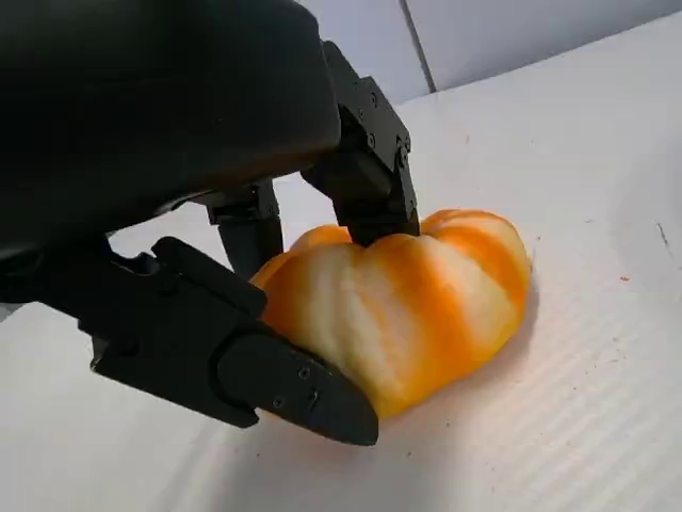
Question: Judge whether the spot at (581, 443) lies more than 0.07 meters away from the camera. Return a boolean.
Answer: true

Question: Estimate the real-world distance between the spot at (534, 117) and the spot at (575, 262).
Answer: about 0.164 meters

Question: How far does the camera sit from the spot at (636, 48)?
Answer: about 0.305 meters

